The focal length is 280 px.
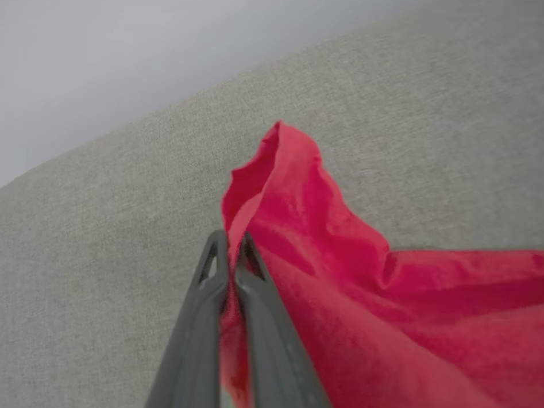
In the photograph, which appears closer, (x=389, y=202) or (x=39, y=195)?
(x=389, y=202)

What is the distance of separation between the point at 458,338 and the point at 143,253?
0.626ft

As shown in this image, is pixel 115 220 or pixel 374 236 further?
pixel 115 220

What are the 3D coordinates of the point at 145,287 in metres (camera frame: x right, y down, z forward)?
(-0.088, 0.058, 0.189)

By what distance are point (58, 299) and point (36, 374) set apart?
0.189 ft

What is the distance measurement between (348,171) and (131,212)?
0.523 ft

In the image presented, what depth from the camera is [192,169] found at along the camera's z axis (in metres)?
0.204

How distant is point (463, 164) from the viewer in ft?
0.555

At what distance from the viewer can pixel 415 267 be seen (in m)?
0.161

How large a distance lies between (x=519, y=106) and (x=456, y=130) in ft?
0.118

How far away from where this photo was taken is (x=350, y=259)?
0.162 m

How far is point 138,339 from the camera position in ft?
0.591

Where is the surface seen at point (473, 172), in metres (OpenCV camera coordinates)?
(0.110, -0.017, 0.167)

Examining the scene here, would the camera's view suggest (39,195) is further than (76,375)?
Yes

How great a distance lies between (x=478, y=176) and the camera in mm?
165

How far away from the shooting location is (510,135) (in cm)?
16.8

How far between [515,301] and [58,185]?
33.1 centimetres

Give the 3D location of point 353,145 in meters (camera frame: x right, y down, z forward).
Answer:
(0.050, -0.037, 0.183)

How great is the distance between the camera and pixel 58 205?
0.743 feet

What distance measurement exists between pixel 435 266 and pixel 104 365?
8.51 inches

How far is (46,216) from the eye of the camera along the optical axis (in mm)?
227
